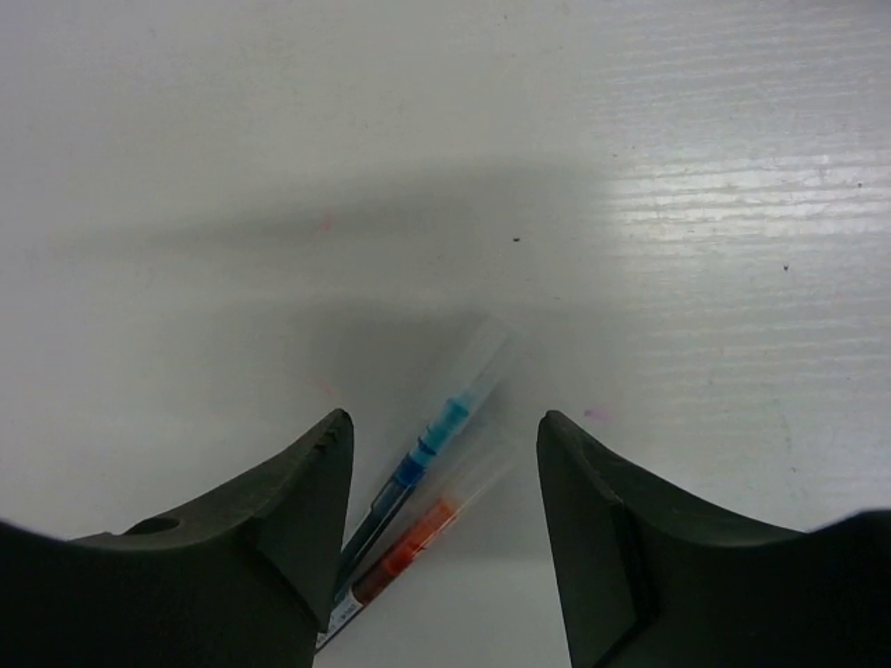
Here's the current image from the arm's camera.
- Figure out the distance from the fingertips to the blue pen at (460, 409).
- about 0.038 m
